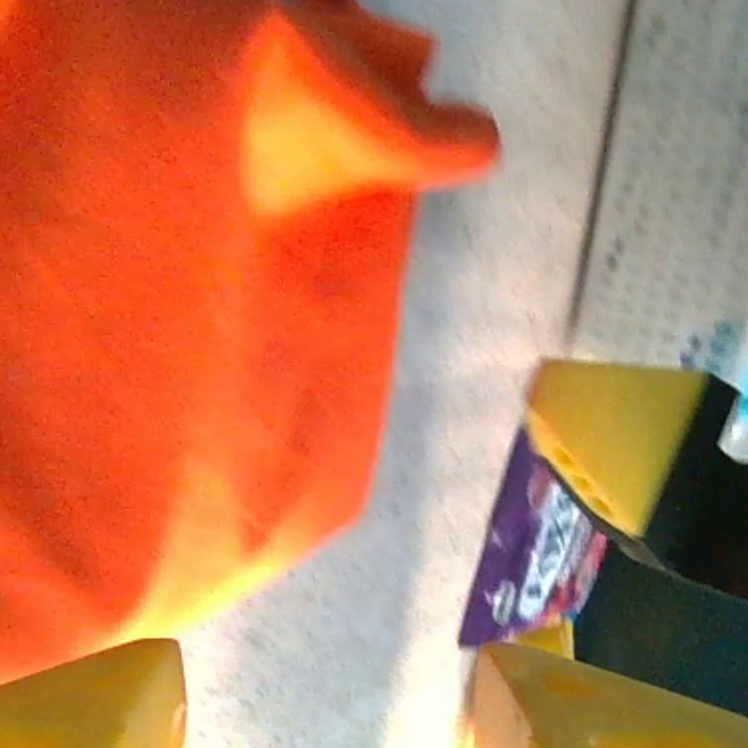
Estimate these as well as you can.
Operator: Which of the orange cloth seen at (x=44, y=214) and the purple snack bag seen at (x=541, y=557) sits nearer to my fingertips? Return JSON.
Robot: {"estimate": "orange cloth"}
